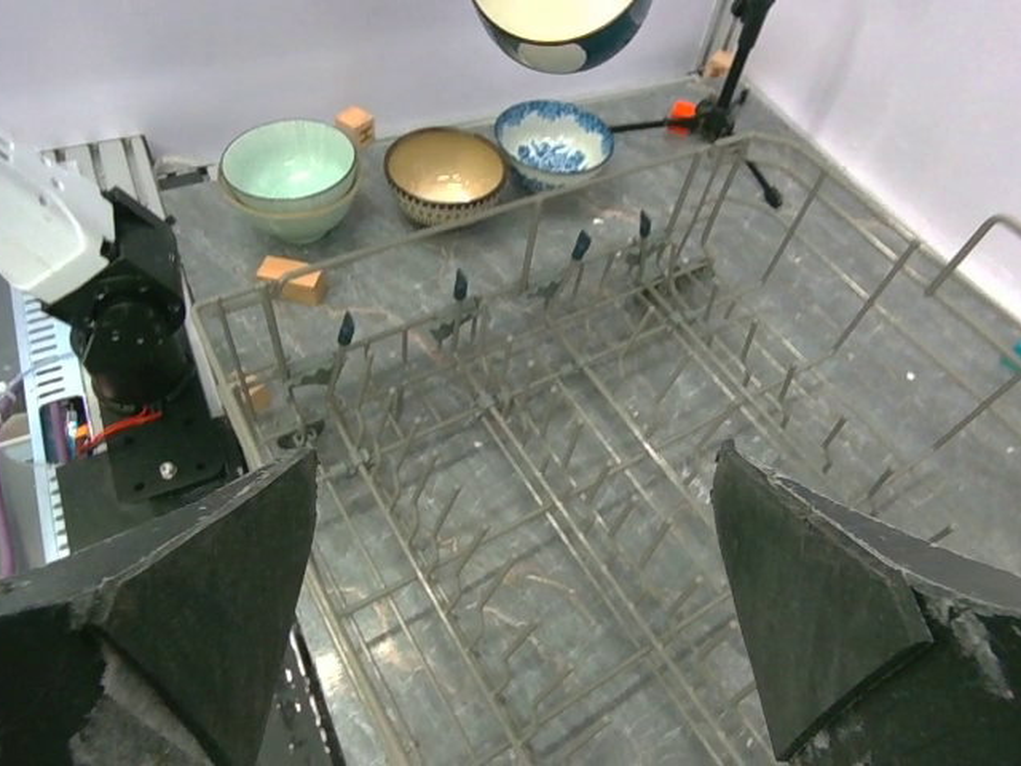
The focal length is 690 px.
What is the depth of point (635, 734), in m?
0.421
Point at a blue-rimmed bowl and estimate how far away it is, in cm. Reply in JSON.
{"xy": [555, 139], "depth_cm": 72.1}
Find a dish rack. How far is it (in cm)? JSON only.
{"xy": [522, 374], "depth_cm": 57.1}
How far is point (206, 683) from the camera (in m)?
0.096
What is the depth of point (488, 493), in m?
0.504
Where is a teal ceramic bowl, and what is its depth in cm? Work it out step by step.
Pixel: (287, 163)
Edges: (219, 167), (354, 167)
Size in the image = 354 - 219 = 135 px
Physical size ≈ 11.3 cm
Distance = focal length · physical size / size in the image = 690 · 11.3 / 135 = 57.8 cm
